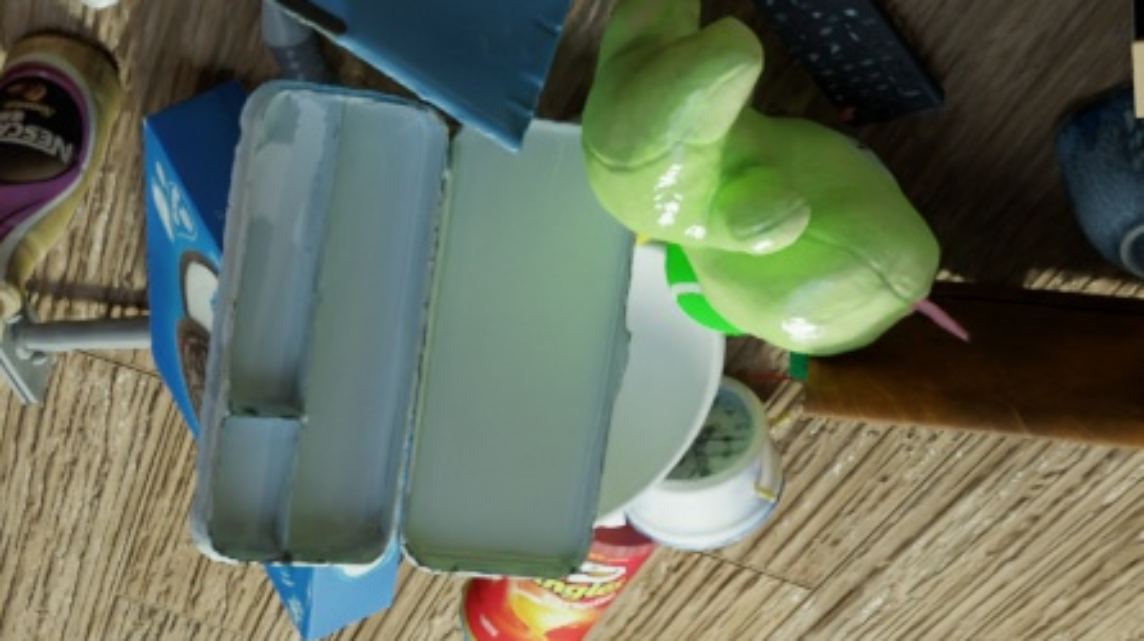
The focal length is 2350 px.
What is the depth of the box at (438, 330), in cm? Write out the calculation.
Opposite edges: (419, 103), (419, 566)
True size ~ 19.9 cm
Size in pixels = 566 - 103 = 463 px
Depth = focal length * true size / size in pixels = 2350 * 19.9 / 463 = 101.0 cm
